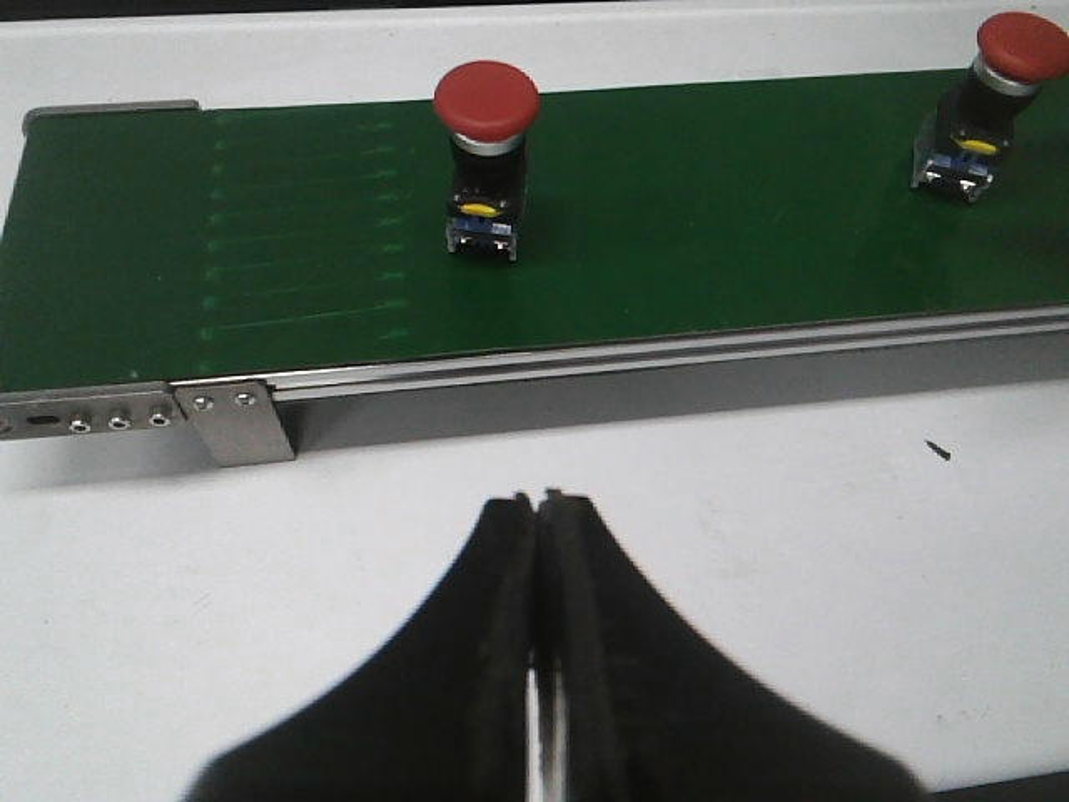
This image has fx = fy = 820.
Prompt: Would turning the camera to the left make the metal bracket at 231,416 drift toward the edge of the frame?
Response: No.

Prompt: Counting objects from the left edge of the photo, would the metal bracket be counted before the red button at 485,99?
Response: Yes.

